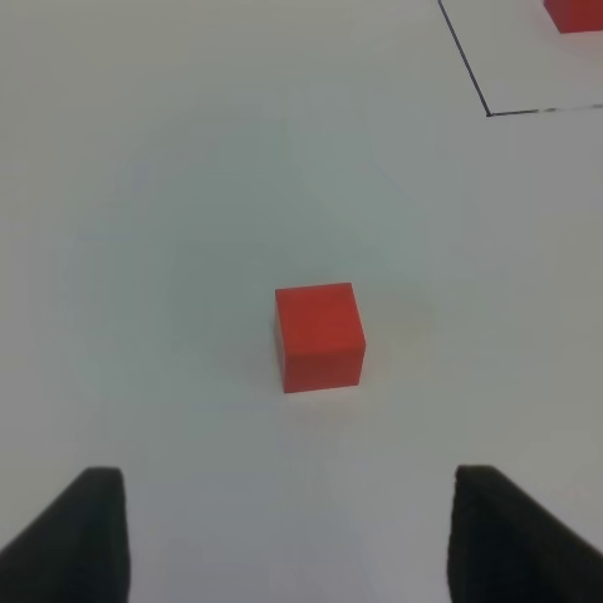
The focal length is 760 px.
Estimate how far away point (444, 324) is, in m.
0.408
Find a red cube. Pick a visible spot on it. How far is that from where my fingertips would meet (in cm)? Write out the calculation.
Where the fingertips would meet: pixel (296, 491), depth ≈ 12.4 cm
Red cube: pixel (319, 336), depth ≈ 35.2 cm
Ahead = object depth - fingertip depth = 35.2 - 12.4 = 22.8 cm
Right of the fingertips ≈ 1.7 cm
Down from the fingertips ≈ -1.6 cm
Total distance = sqrt(ahead^2 + right^2 + down^2) = sqrt(22.8^2 + 1.7^2 + (-1.6)^2) = 22.9 cm
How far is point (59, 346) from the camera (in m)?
0.396
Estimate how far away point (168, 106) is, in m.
0.529
